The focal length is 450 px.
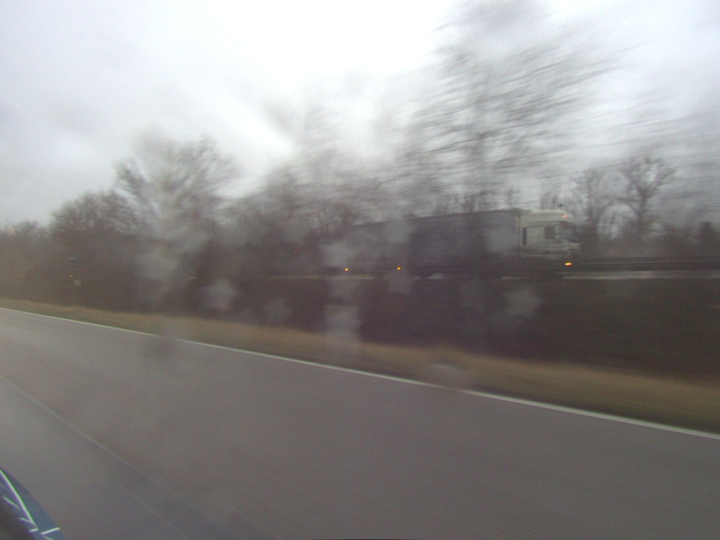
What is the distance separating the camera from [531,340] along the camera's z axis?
10.3 m

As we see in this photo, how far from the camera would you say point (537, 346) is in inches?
380

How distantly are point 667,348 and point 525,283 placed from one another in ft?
10.2

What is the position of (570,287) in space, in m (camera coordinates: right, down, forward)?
(4.67, 0.38, 9.86)

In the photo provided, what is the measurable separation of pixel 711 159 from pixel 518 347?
6285mm

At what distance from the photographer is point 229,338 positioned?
10995mm

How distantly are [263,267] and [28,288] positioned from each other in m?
35.3

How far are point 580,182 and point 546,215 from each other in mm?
1230

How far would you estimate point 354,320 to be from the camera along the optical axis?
12758 mm

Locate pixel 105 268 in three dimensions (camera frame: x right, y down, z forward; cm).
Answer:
(-1665, -6, 2979)

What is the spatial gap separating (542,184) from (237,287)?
11748mm

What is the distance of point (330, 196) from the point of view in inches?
539

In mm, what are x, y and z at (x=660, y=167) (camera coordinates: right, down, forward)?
(8182, -2708, 12008)

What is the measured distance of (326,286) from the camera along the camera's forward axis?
1576 centimetres

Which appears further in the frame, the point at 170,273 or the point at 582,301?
the point at 170,273

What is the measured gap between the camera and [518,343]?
393 inches

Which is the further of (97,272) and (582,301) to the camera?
(97,272)

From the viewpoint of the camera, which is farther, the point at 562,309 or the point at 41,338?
the point at 41,338

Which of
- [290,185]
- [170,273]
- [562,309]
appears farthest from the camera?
[170,273]

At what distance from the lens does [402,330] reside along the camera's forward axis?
494 inches

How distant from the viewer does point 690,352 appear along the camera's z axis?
8.14 metres

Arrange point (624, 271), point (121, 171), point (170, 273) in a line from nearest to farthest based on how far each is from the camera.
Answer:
point (624, 271), point (170, 273), point (121, 171)

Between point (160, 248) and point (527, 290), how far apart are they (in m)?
19.6
